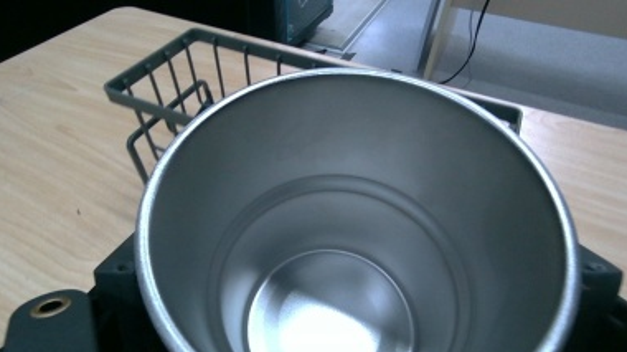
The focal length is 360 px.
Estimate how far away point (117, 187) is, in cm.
29.9
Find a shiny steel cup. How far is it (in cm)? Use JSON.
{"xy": [358, 270], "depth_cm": 10.5}
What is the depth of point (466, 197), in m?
0.07
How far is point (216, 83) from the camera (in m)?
0.40
